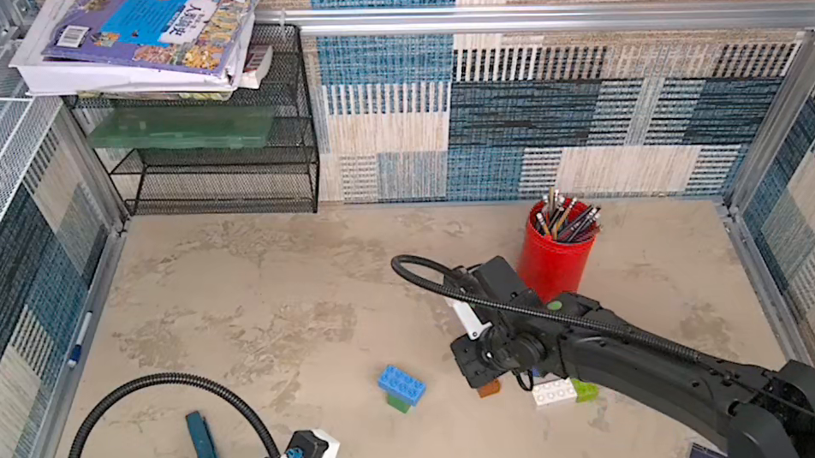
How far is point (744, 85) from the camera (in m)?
1.088
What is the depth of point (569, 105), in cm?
112.0
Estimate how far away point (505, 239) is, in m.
1.191
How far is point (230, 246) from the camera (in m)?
1.181
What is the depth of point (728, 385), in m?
0.518
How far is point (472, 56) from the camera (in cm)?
103.7
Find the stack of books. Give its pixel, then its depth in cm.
(124, 36), 80.6 cm
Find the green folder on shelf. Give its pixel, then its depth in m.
(106, 127), 1.004 m
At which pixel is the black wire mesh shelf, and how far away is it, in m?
(249, 147), 0.961 m
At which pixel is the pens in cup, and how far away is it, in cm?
(567, 219), 103.9 cm
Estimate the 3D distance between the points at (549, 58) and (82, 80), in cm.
68.8
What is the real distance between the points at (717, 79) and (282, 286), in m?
0.811
